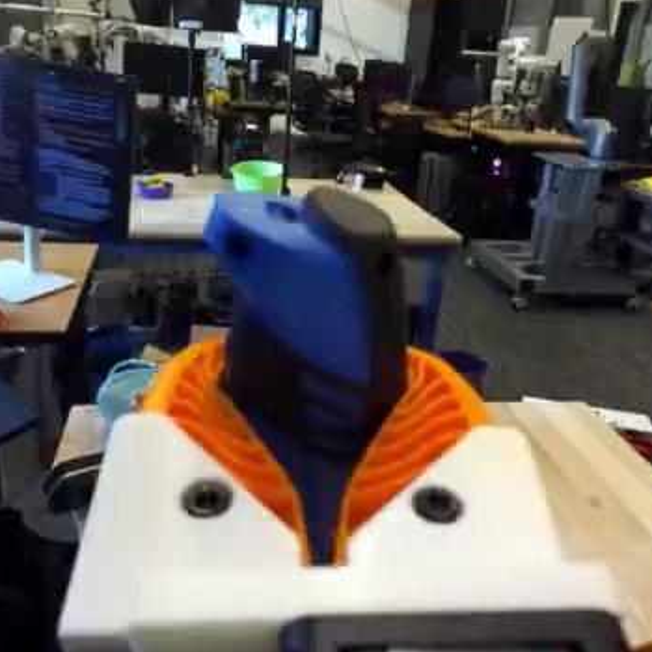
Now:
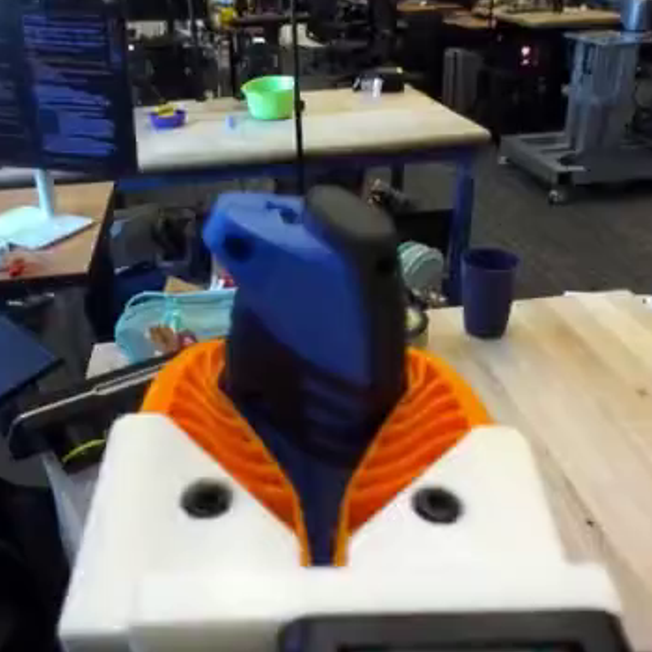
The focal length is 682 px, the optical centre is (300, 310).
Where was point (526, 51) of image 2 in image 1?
[497, 163]
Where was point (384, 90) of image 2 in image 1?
[365, 186]
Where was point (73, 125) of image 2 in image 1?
[71, 189]
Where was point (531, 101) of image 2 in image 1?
[500, 210]
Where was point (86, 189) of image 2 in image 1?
[71, 249]
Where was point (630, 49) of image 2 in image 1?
[594, 174]
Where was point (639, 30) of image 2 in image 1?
[603, 158]
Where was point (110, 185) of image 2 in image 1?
[95, 247]
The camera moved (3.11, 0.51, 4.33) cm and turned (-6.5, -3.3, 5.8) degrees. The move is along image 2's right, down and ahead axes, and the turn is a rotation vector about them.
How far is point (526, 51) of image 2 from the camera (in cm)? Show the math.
In image 1: (497, 163)
Lens distortion: small
With the camera's turn undone = (497, 163) rotated by (6.5, 3.3, -5.8) degrees = (527, 54)
Parallax in y = 54 - 51 = 3 px, too small to triangulate
Depth ≈ 475.0 cm
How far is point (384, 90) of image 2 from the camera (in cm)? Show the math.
In image 1: (365, 186)
Lens distortion: small
With the camera's turn undone = (365, 186) rotated by (6.5, 3.3, -5.8) degrees = (390, 95)
Parallax in x = 390 - 384 = 6 px, too small to triangulate
Depth ≈ 296.9 cm
